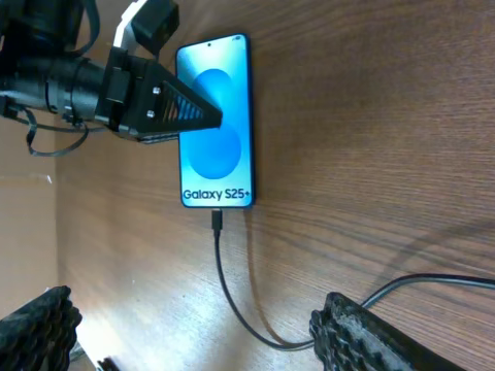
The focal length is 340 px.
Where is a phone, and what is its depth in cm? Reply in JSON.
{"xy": [217, 168], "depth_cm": 32.1}
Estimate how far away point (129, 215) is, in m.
0.53
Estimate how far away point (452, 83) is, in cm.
18.4
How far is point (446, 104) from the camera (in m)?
0.19
